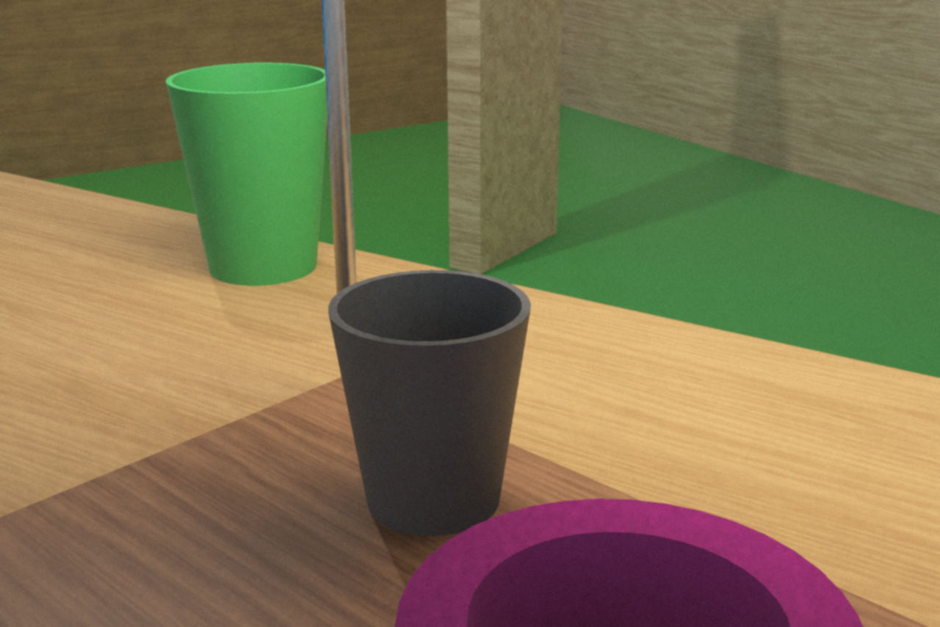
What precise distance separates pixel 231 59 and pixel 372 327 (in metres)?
3.280

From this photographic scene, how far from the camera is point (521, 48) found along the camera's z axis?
253.0 centimetres

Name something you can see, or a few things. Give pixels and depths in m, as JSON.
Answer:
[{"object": "cup", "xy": [254, 166], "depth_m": 0.622}]

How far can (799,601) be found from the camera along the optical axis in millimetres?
281

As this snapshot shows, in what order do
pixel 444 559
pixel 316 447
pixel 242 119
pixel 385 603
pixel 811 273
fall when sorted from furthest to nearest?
pixel 811 273 → pixel 242 119 → pixel 316 447 → pixel 385 603 → pixel 444 559

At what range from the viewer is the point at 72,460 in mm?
472

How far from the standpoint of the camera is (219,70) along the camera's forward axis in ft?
2.216

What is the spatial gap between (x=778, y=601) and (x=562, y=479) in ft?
0.504

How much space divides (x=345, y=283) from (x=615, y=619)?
221 millimetres

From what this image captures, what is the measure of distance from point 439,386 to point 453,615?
10.1 cm

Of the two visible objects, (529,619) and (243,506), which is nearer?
(529,619)

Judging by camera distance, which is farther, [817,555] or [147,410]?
[147,410]

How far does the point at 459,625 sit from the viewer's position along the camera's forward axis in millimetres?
273

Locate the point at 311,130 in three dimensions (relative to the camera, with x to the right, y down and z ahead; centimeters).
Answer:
(-8.6, -10.0, 63.3)

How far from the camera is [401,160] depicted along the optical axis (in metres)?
3.515

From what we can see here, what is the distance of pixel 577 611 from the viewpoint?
318mm

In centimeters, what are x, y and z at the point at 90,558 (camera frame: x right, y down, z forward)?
(-12.5, 8.1, 38.3)

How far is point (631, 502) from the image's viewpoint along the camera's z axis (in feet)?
1.059
